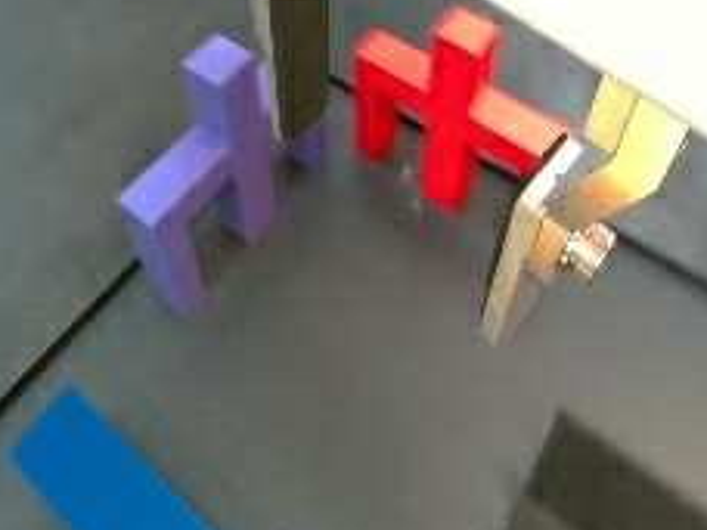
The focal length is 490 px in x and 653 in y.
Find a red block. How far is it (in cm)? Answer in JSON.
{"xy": [441, 103], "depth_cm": 32.0}
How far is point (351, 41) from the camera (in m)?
0.428
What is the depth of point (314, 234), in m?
0.356
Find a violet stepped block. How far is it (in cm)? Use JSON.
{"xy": [203, 181], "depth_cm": 29.0}
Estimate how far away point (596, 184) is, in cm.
10.4
